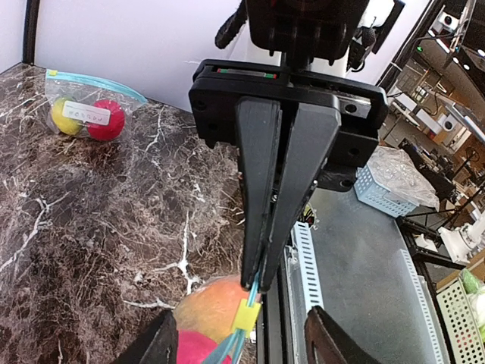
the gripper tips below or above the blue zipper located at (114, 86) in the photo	below
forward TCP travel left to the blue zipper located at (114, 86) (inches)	14
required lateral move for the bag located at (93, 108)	left
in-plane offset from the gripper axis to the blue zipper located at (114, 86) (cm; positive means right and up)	[-21, 8]
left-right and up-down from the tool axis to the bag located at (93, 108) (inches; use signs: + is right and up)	[-10, 2]
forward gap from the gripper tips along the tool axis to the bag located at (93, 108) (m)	0.34
